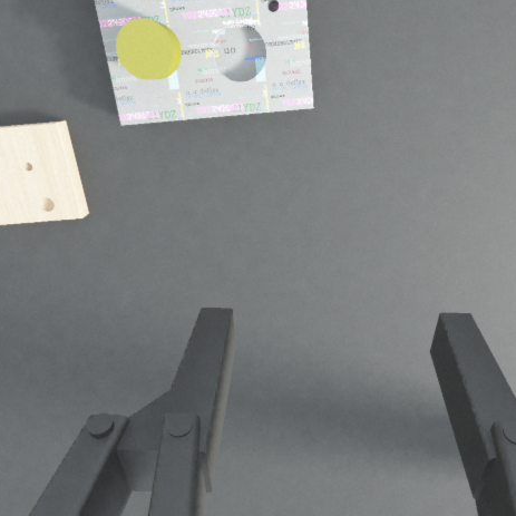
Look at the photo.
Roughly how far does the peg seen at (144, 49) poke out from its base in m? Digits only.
0.02
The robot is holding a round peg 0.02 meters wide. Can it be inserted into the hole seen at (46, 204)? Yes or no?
no
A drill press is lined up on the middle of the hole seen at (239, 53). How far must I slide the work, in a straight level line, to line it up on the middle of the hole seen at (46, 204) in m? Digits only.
0.16
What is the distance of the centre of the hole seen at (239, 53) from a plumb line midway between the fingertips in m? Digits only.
0.08
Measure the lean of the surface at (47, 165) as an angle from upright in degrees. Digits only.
90
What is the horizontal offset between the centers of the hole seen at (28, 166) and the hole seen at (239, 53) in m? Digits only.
0.15
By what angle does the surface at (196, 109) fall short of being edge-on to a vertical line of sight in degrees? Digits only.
90
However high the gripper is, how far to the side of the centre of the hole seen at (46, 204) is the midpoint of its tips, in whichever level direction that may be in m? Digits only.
0.17
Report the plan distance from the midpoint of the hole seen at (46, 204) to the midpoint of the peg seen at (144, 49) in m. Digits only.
0.13
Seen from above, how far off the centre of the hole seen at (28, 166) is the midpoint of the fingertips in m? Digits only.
0.18
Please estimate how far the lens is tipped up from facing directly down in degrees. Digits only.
22
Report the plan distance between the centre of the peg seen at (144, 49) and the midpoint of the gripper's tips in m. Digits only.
0.12
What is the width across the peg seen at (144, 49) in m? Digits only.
0.03
